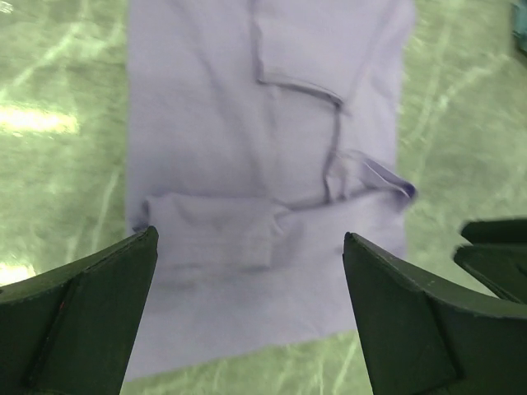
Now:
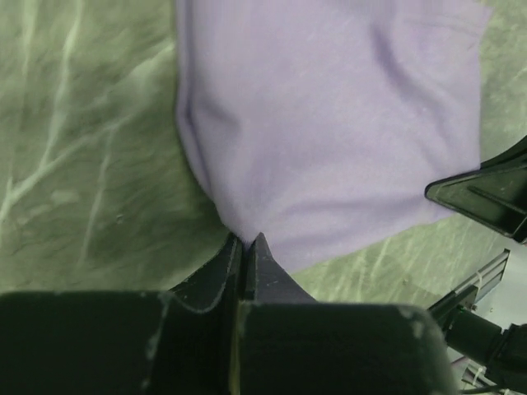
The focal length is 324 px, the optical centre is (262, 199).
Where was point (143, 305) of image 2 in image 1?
on the gripper
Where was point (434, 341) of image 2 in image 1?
on the gripper
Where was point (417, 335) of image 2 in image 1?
on the gripper
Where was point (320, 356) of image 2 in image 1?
on the gripper
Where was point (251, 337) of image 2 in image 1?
on the gripper
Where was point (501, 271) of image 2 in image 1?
out of view
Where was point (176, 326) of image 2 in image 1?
on the gripper
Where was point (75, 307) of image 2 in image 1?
on the gripper
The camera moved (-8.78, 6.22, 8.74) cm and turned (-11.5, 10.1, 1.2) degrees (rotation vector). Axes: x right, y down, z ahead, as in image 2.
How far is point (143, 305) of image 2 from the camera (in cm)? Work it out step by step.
Match in image 1: it moves with the camera, so can't triangulate
Depth by eye ≈ 3.3 cm
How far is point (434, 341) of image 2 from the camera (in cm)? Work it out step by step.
Match in image 1: it moves with the camera, so can't triangulate
Depth by eye ≈ 3.1 cm
